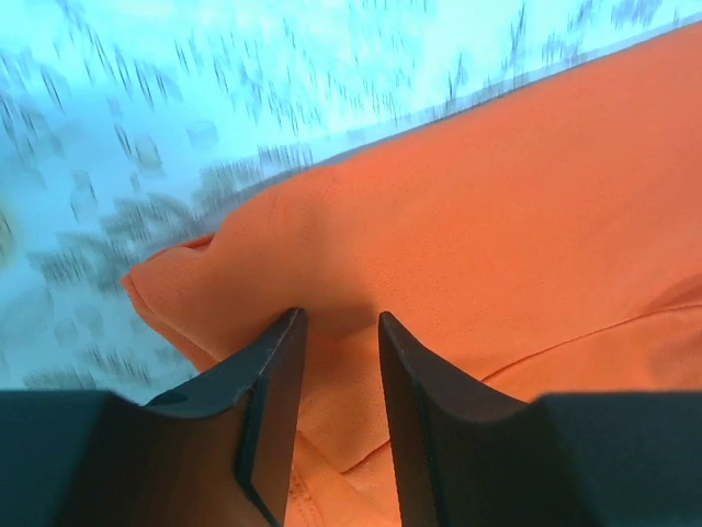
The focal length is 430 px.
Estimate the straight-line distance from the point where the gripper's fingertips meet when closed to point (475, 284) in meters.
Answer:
0.05

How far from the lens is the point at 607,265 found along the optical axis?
17.6 cm

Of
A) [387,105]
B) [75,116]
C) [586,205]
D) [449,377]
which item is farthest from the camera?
[586,205]

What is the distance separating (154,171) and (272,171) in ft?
0.11

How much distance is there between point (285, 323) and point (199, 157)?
0.183 ft

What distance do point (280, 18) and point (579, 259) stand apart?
0.14 metres

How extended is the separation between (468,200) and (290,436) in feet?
0.32

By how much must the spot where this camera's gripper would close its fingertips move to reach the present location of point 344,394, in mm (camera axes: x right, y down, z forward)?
(2, 28, 7)

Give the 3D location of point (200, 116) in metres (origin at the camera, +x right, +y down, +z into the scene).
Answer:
(-0.041, -0.044, 0.125)

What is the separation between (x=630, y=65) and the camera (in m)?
0.15

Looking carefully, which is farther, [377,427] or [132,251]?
[377,427]

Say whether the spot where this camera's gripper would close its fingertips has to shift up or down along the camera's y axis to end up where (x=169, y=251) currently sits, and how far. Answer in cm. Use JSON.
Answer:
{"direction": "up", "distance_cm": 2.3}

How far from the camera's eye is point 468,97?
144 mm

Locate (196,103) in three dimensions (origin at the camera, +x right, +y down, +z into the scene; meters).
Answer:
(-0.042, -0.047, 0.124)

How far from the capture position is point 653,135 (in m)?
0.16

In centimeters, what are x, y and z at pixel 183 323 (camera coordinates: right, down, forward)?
(-4.7, 1.7, 12.8)

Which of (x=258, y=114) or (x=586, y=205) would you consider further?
(x=586, y=205)

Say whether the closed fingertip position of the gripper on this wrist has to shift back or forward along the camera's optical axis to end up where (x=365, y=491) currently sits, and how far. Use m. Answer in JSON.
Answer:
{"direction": "forward", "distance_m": 0.021}

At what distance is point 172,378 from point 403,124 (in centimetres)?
11.6

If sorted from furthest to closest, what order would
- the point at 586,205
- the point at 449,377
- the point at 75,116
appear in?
the point at 586,205 → the point at 75,116 → the point at 449,377

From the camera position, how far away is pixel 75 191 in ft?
0.40

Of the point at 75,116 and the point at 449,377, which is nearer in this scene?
the point at 449,377

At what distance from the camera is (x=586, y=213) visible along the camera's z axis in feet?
0.54

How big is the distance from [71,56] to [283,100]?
0.186 feet

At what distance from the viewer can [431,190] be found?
143 millimetres

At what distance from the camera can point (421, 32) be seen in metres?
0.13

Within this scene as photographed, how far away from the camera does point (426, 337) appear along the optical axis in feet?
0.53
